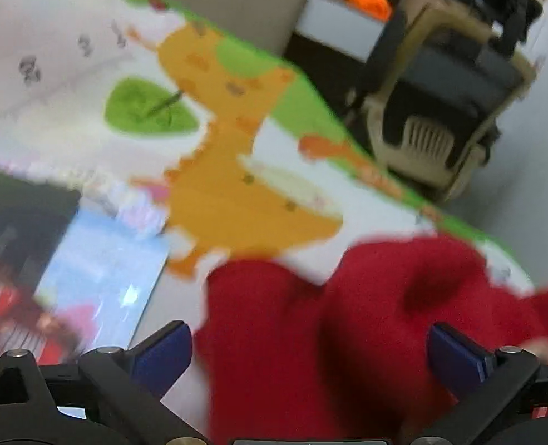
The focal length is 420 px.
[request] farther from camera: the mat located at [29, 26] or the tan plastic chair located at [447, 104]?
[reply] The tan plastic chair is further away.
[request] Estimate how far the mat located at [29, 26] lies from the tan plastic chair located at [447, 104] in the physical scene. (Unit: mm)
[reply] I get 1149 mm.
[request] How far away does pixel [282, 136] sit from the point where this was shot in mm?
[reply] The camera is 711 mm from pixel [282, 136].
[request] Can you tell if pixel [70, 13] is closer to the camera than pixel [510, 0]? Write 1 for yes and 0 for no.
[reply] 1
